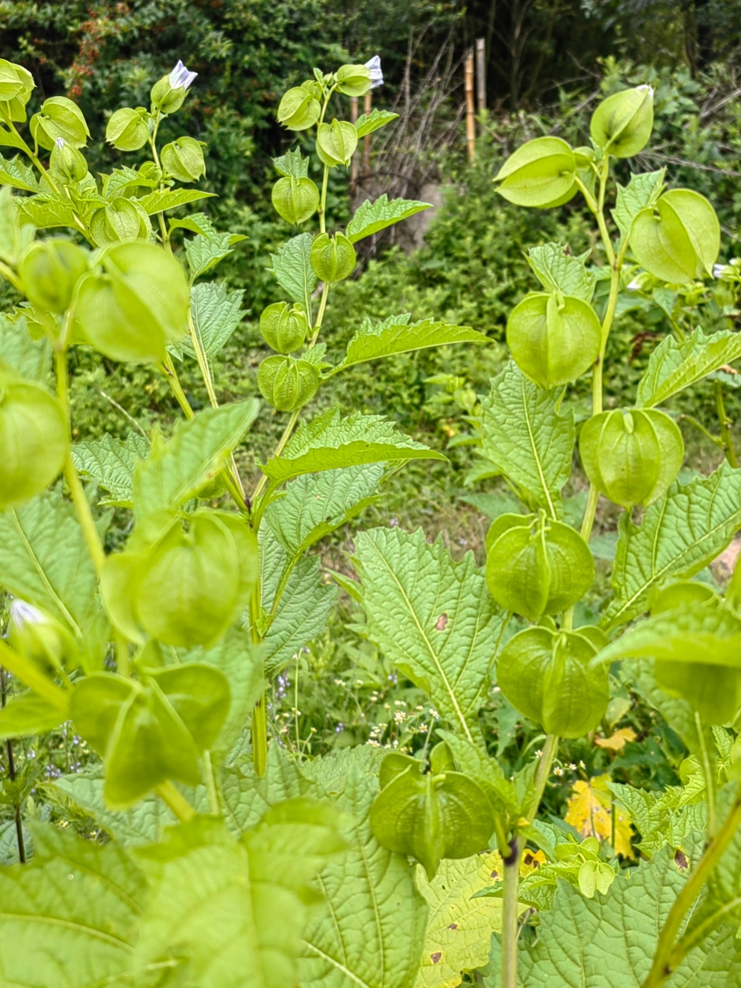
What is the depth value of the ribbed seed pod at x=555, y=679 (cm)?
Around 29.2cm.
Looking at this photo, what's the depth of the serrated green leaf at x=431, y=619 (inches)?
Around 13.8in.
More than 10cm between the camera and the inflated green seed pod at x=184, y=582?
Yes.
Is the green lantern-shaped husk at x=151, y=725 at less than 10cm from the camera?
No.
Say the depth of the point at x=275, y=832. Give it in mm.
Around 247mm.
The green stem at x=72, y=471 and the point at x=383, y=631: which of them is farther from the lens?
The point at x=383, y=631.
